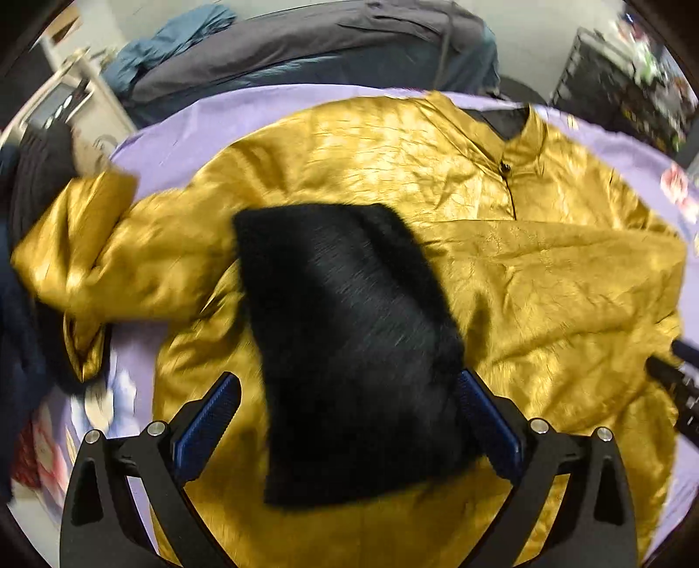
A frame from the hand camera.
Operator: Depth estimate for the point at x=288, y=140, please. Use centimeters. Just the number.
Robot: 22.4
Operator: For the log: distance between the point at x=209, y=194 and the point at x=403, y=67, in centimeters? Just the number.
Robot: 76.7
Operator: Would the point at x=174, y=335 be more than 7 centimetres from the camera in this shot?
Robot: yes
